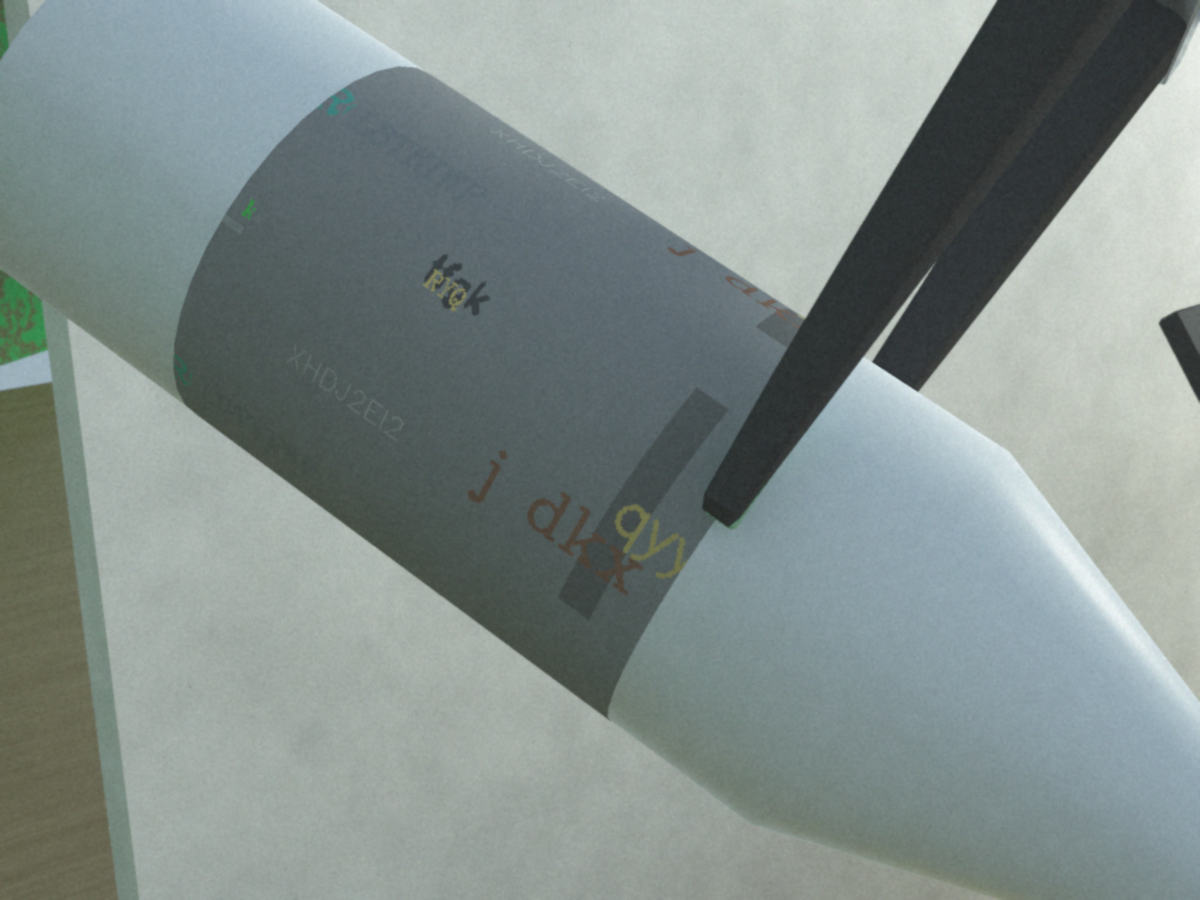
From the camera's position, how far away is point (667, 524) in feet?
0.649

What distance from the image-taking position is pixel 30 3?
0.442 meters

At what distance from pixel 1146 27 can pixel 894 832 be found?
13.5 cm

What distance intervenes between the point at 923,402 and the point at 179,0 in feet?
0.372

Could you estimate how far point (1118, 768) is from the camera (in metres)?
0.196

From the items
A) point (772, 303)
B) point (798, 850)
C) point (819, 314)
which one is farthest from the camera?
point (798, 850)

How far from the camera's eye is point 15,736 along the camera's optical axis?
2.328 m

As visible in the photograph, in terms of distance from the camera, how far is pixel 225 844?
20.81 inches

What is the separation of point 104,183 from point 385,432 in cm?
5.1

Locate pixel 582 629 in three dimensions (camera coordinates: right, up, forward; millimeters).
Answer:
(-2, -22, 206)

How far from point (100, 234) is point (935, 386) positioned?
51.5 centimetres

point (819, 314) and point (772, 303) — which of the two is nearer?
point (819, 314)

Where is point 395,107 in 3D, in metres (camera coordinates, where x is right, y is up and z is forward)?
(-0.027, 0.046, 0.220)

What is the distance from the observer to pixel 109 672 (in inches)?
19.47

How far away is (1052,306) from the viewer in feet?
2.392

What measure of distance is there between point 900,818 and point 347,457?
0.083 metres

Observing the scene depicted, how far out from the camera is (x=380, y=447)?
211 millimetres

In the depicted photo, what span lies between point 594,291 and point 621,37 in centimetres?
37.3

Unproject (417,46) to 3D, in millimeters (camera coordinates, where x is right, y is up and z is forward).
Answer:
(-57, 125, 514)

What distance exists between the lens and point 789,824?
0.208 metres

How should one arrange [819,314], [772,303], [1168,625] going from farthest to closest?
[1168,625]
[772,303]
[819,314]

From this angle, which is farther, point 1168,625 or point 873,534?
point 1168,625
